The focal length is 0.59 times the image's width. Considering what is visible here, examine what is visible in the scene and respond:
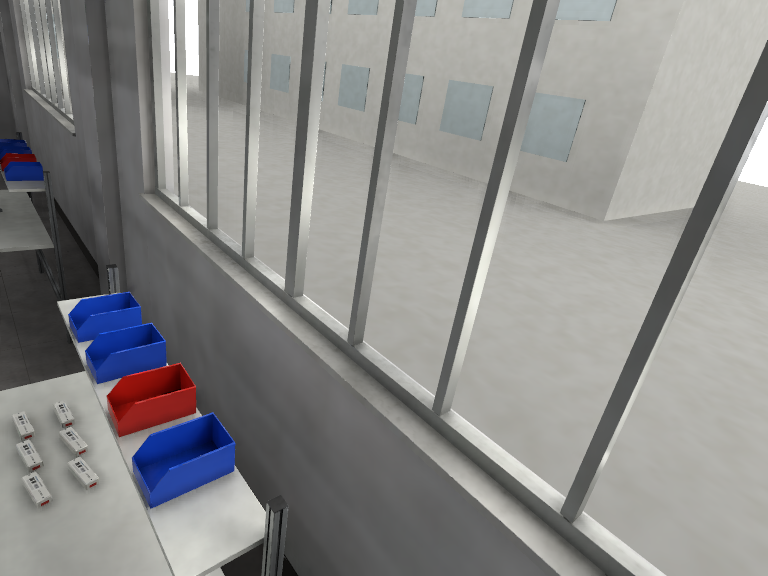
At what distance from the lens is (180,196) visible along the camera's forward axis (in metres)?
2.88

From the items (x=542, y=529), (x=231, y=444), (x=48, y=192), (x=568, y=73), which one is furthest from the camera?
(x=568, y=73)

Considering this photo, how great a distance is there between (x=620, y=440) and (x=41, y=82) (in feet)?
27.69

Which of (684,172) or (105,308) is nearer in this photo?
(105,308)

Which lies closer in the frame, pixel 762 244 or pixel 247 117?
pixel 247 117

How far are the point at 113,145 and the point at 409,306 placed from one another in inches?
137.48

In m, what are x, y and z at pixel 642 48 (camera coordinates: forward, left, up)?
(10.816, -6.084, 5.637)

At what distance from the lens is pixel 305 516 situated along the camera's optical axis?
2.10m

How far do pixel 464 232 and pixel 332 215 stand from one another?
2.63 metres

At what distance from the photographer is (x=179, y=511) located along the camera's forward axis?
3.950ft

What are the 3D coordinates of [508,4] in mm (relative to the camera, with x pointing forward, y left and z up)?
(13091, -3546, 8076)

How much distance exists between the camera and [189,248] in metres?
2.69

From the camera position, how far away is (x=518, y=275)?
736.4 cm

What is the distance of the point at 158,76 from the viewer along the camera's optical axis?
2917 mm

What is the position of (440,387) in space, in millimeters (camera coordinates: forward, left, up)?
(1410, -173, -305)

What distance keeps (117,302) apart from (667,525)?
145.30 inches

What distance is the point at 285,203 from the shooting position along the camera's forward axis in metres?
9.06

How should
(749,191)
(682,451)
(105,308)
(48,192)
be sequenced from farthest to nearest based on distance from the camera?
(749,191) > (682,451) > (48,192) > (105,308)

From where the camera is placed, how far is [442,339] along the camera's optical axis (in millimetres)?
5076

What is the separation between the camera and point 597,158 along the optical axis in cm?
1198.3

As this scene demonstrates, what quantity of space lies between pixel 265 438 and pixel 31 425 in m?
0.96

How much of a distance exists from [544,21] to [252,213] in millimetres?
1606

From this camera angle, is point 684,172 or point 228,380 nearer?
point 228,380
